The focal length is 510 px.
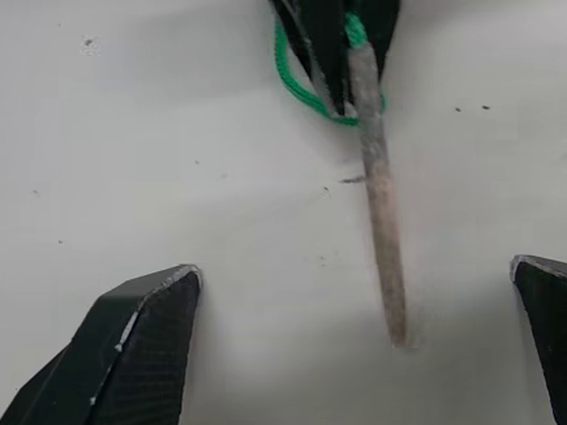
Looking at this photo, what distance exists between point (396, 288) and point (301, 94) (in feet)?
0.16

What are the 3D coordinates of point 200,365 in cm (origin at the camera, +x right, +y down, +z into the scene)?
(-1.6, 2.9, 9.7)

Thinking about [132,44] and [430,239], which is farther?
[132,44]

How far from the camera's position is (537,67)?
115 mm

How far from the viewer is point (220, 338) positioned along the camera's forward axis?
0.10 metres

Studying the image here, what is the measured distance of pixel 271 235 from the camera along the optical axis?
0.10m

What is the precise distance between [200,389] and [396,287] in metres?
0.04

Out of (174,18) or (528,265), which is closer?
(528,265)

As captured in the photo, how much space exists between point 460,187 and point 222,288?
0.05 meters

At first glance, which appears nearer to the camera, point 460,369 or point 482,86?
point 460,369

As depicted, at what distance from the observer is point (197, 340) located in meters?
0.10

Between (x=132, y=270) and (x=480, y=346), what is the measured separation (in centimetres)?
7.0

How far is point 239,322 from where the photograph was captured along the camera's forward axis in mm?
99

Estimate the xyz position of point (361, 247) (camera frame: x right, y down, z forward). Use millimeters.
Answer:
(16, 7, 102)

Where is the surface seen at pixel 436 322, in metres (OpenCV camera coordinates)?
(0.029, 0.021, 0.095)

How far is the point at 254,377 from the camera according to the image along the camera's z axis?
95 mm

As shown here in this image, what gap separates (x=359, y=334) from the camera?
9.6cm

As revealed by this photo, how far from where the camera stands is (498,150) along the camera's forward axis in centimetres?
10.8

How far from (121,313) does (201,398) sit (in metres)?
0.03

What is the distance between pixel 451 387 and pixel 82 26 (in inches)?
4.60

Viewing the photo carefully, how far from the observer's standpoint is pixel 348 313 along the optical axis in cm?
9.8
